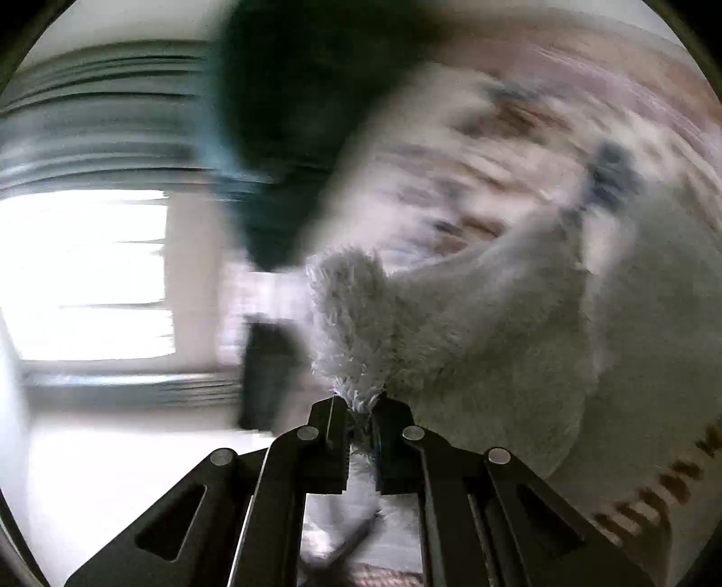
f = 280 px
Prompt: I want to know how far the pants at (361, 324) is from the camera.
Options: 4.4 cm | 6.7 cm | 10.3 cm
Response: 10.3 cm

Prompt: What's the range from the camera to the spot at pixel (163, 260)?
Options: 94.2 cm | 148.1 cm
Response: 148.1 cm

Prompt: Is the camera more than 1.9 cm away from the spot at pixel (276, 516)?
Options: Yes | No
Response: Yes

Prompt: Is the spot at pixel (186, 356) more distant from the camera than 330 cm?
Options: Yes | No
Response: No

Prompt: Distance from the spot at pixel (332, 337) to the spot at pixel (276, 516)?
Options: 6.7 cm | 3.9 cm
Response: 6.7 cm

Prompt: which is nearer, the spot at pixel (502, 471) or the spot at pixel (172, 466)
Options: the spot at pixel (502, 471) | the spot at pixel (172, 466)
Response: the spot at pixel (502, 471)

